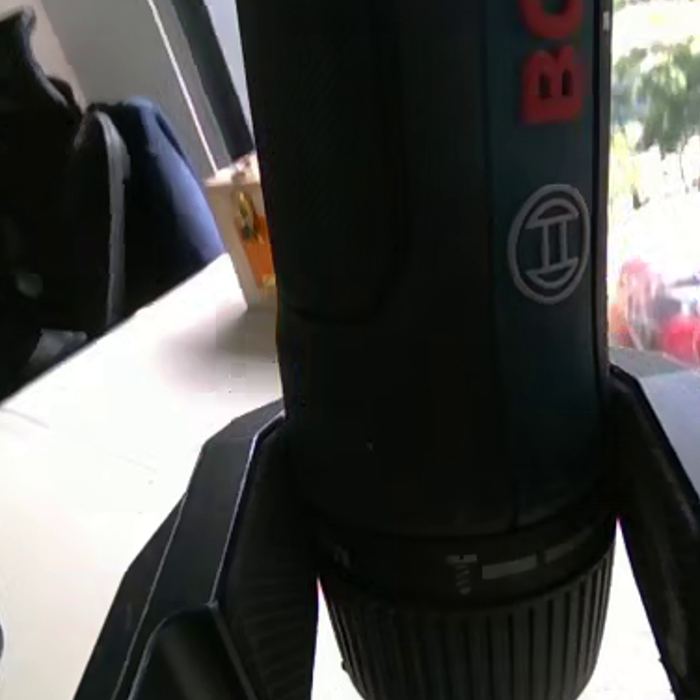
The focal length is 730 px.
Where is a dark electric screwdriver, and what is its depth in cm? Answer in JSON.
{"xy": [429, 79], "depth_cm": 6.0}
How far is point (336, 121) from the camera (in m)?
0.063
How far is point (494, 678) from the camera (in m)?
0.081
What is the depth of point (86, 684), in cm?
5.9
